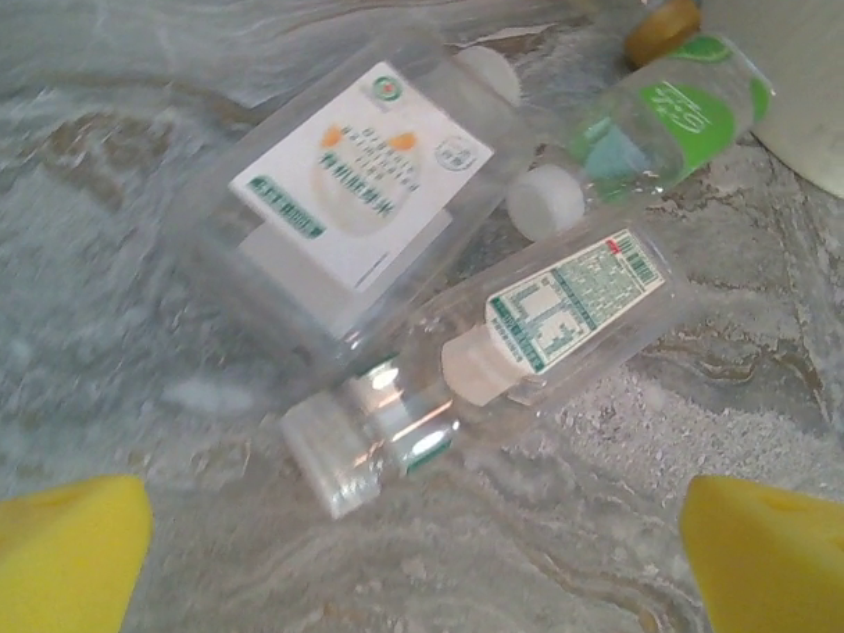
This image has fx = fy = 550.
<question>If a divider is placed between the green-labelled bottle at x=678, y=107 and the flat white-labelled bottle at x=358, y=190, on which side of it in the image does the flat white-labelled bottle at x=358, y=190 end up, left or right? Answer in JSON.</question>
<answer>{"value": "left"}</answer>
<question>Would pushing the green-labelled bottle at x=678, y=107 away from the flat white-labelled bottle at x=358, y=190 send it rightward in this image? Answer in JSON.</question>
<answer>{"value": "yes"}</answer>
